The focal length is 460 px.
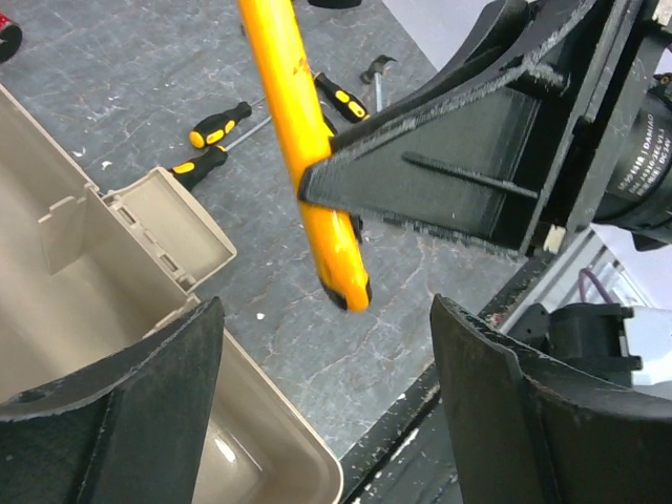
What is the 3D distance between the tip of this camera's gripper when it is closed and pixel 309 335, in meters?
0.305

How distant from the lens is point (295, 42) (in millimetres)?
145

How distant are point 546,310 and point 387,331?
0.227 metres

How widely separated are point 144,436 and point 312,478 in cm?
27.2

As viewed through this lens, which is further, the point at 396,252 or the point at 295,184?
the point at 396,252

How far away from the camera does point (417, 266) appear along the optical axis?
1.755ft

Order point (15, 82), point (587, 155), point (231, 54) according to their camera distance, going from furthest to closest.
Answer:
1. point (231, 54)
2. point (15, 82)
3. point (587, 155)

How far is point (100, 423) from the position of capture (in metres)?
0.067

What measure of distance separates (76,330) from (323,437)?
231 millimetres

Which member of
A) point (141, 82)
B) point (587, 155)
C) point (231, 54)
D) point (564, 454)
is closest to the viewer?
point (564, 454)

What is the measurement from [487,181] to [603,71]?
0.162ft

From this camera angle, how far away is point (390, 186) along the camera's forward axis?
0.155 m

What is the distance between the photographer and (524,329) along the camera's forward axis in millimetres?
526

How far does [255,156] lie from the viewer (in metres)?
0.496

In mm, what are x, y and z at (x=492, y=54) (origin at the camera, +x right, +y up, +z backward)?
(62, 78, -179)

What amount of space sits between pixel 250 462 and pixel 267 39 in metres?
0.340

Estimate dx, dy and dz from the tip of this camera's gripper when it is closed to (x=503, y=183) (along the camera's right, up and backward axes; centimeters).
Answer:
(6.1, 4.3, -0.8)

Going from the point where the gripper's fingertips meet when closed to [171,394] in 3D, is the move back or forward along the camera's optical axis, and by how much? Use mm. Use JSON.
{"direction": "back", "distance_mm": 53}

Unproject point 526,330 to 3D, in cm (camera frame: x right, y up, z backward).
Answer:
(22.0, -9.1, -52.5)

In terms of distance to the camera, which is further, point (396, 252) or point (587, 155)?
point (396, 252)

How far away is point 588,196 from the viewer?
159 millimetres

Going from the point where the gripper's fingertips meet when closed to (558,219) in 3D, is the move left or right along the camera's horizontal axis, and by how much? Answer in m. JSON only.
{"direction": "right", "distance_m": 0.082}

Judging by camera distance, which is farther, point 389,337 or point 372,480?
point 389,337

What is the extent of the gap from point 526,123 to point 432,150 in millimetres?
37

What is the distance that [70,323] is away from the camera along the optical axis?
36.1 centimetres

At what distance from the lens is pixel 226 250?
0.341 m

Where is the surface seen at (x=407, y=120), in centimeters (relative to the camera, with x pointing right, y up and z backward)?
(2.4, 4.3, -15.0)
